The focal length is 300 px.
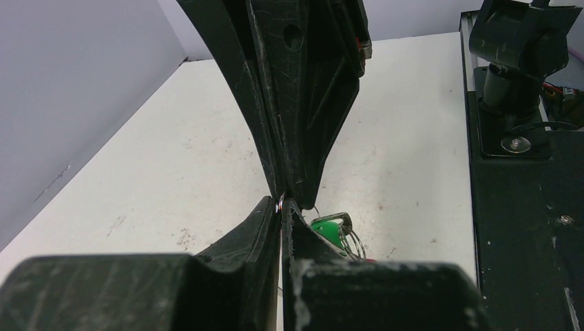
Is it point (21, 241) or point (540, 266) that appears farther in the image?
point (21, 241)

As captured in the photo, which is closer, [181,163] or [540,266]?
[540,266]

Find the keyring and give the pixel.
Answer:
[279,204]

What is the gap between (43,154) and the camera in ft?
1.938

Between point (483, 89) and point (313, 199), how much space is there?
42.4cm

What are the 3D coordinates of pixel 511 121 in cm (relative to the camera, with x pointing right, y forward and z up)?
(28.7, 38.2, 6.2)

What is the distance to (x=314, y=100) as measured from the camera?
0.145 m

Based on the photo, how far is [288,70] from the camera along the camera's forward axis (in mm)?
125

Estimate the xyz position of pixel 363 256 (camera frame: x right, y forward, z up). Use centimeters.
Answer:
(8.1, 32.7, -9.5)

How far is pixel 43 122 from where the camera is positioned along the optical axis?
0.585 m

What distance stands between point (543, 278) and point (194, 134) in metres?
0.554

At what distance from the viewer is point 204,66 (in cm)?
79.9

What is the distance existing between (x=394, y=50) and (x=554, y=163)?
0.362 meters

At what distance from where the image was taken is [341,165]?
0.428 meters

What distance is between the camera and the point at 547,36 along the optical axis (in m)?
0.303

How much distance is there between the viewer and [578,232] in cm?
28.5

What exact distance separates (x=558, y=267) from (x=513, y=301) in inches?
2.15

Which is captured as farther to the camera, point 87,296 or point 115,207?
point 115,207
